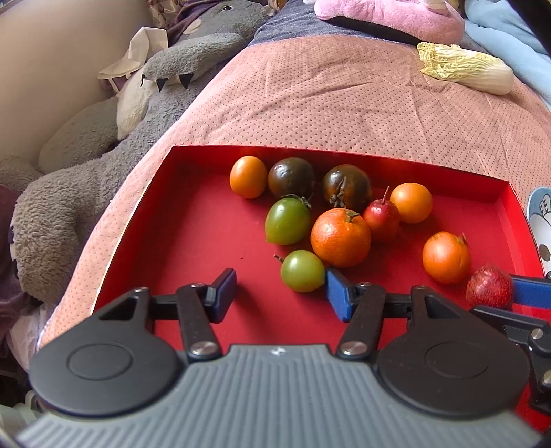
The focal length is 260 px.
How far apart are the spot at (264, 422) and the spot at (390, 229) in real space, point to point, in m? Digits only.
0.157
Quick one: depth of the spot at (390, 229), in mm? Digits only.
169
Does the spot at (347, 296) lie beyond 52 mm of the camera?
Yes.
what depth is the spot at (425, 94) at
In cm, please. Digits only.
30.3
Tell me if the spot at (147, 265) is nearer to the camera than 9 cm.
No.
